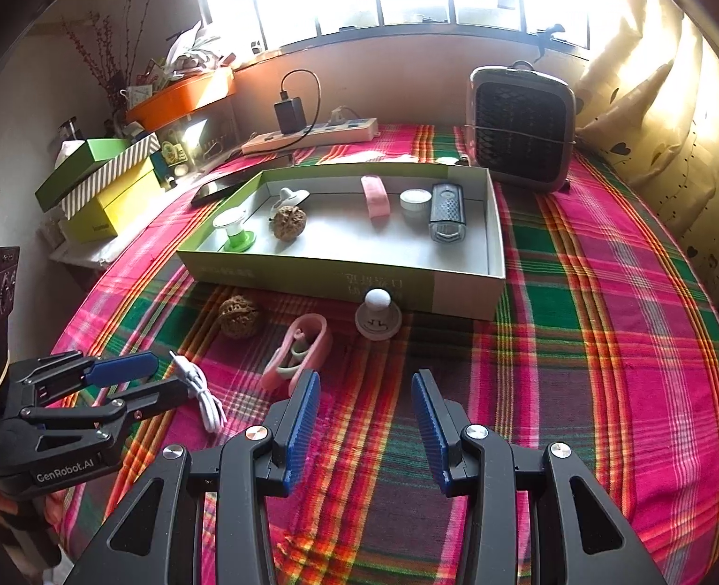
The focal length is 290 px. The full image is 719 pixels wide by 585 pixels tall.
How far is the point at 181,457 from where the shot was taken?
0.060m

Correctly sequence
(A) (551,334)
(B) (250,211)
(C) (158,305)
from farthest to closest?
(B) (250,211) → (C) (158,305) → (A) (551,334)

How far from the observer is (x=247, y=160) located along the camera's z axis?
0.478 m

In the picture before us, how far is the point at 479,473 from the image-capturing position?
0.197ft

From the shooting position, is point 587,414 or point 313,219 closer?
point 587,414

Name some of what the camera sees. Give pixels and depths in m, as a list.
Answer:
- pink clip [300, 351]: 0.153 m

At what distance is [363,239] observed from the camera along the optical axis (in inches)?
9.10

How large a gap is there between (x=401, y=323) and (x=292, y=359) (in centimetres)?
6.3

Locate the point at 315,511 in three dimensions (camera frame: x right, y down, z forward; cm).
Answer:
(-2.1, 9.9, 10.3)

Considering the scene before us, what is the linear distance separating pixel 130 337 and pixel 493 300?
28.9 cm

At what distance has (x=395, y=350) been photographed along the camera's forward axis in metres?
0.159

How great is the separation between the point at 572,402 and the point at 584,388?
0.013 m

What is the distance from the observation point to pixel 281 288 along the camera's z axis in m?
0.197

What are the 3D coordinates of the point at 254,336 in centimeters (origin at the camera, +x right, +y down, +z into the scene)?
(-6.9, 2.9, 18.0)

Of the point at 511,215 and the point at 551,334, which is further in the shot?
the point at 511,215

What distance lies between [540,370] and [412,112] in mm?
554

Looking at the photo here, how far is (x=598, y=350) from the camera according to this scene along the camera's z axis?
0.131m

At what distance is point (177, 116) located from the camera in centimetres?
42.9
